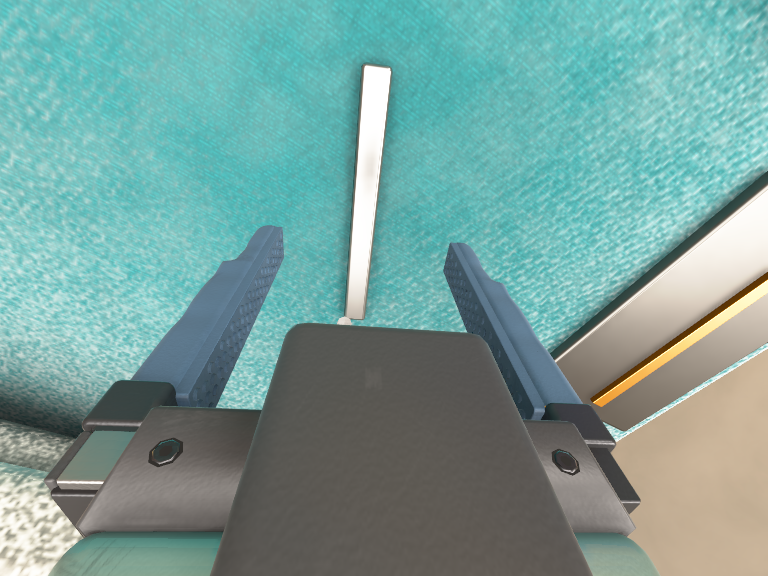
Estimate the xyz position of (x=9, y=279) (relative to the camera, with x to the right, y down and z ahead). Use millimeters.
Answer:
(-284, -6, 254)

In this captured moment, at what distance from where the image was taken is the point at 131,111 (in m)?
0.198

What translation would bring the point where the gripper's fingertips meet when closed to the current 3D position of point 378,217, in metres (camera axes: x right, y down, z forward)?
(0.005, -0.031, 0.072)

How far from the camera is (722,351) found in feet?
1.025

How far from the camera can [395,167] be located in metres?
0.221

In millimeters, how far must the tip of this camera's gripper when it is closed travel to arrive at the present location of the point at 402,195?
81

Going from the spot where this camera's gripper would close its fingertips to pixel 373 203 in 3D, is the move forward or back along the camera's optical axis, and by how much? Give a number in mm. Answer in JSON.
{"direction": "forward", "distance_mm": 58}

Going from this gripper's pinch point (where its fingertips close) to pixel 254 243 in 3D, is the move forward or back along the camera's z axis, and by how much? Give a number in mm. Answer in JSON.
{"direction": "back", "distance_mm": 27}

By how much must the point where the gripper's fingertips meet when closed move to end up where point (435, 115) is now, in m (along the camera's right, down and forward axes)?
(0.040, -0.087, 0.038)

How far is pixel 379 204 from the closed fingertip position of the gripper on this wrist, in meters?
0.078

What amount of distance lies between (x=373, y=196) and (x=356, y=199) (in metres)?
0.012

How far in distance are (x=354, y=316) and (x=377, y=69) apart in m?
0.172

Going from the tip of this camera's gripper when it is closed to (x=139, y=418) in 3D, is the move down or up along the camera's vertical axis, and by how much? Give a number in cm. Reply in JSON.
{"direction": "down", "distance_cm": 4.4}

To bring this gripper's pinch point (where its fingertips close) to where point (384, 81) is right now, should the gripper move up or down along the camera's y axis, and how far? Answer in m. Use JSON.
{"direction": "up", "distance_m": 0.097}

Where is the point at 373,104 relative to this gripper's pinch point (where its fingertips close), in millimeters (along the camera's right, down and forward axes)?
(3, -87, 27)

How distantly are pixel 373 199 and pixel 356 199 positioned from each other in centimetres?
1.1

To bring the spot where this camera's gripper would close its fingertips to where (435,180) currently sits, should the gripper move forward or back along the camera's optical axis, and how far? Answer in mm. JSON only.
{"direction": "forward", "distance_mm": 60}

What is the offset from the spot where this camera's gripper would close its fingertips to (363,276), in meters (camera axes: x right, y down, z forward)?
(-0.007, 0.010, 0.089)

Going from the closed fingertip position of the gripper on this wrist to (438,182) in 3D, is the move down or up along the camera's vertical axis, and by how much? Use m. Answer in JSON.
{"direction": "up", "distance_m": 0.053}

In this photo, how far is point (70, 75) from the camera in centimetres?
18.7
